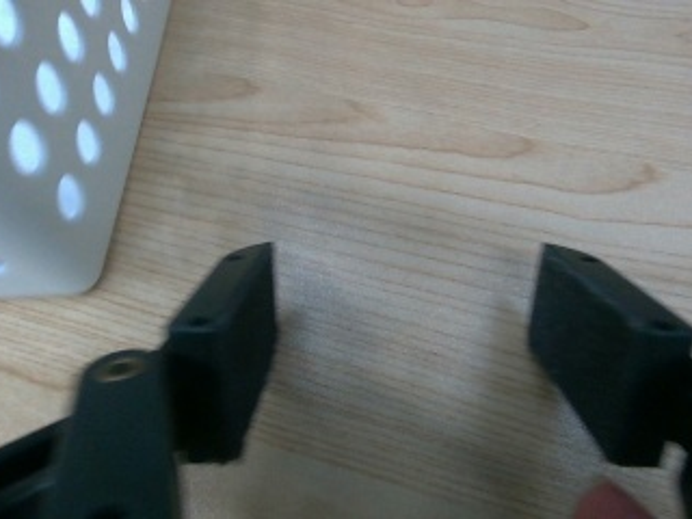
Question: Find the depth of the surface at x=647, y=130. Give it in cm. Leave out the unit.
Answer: 13.5

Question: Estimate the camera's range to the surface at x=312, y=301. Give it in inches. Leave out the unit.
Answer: 4.4

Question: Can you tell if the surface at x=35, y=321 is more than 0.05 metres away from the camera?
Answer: Yes.

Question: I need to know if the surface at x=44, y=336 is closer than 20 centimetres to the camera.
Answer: Yes.

